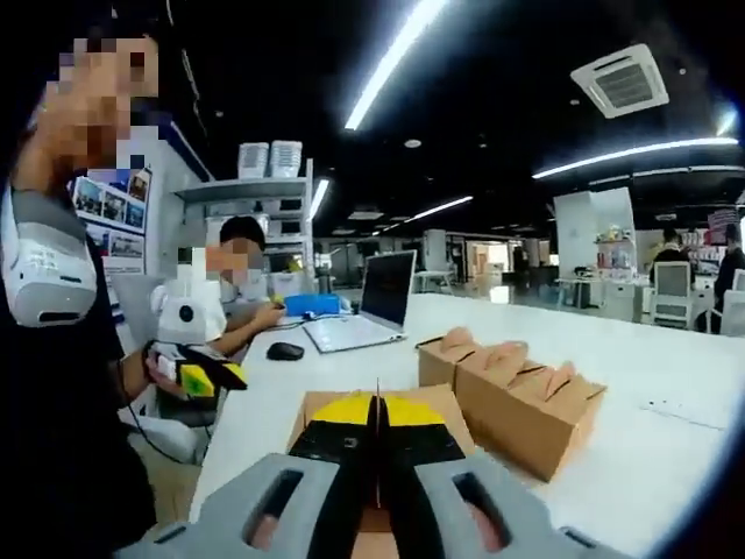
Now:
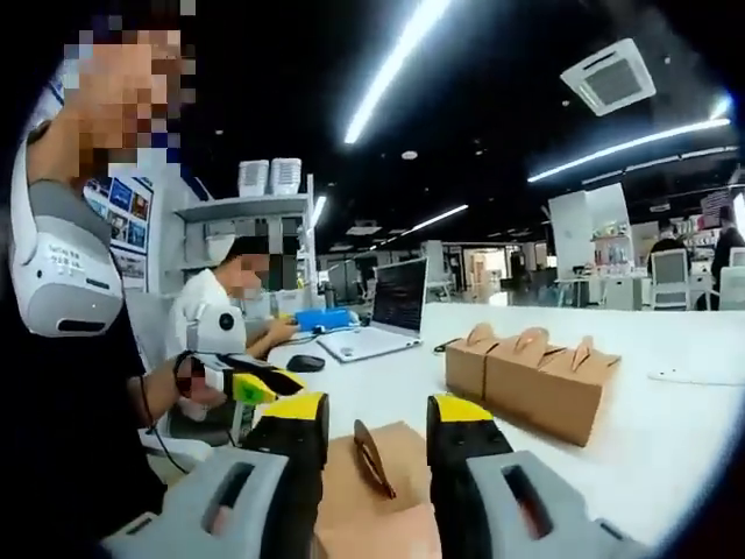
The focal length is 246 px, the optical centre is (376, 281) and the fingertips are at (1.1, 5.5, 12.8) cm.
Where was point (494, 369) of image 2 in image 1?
[462, 380]
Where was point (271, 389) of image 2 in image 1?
[212, 383]
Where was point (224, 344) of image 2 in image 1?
[184, 334]
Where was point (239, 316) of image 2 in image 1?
[203, 306]
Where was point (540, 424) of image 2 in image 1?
[505, 448]
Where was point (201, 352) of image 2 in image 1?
[163, 341]
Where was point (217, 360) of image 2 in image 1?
[175, 350]
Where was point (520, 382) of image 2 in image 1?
[488, 400]
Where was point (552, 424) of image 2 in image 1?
[517, 451]
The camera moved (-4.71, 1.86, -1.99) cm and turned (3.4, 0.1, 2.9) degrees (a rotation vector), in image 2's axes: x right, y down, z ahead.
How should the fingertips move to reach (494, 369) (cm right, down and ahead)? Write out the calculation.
In image 1: (462, 380)
Lens distortion: too large to triangulate
Depth by eye ≈ 31.5 cm
Right of the camera ≈ 17.2 cm
Down from the camera ≈ 12.9 cm
Offset = (right, down, depth) − fingertips = (17.2, 12.9, 31.5) − (1.1, 5.5, 12.8) = (16.1, 7.4, 18.7) cm
Would the fingertips close on that exact spot? no
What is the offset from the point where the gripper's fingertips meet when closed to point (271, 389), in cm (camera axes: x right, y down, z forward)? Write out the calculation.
In image 1: (212, 383)
Lens distortion: too large to triangulate
Depth by eye ≈ 24.4 cm
Right of the camera ≈ -12.0 cm
Down from the camera ≈ 12.3 cm
Offset = (right, down, depth) − fingertips = (-12.0, 12.3, 24.4) − (1.1, 5.5, 12.8) = (-13.1, 6.8, 11.6) cm
Would the fingertips close on that exact spot? no
